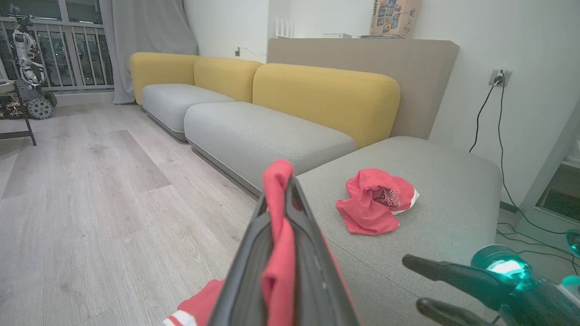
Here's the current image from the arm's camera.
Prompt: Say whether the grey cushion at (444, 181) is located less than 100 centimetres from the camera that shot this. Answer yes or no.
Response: yes

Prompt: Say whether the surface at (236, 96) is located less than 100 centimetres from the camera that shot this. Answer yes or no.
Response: no

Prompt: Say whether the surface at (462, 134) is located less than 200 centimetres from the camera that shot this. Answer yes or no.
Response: yes

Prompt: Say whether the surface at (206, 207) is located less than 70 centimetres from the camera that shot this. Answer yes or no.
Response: no

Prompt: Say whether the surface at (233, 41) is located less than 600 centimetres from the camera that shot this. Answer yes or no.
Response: yes

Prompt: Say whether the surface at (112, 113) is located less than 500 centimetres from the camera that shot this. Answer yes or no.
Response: yes

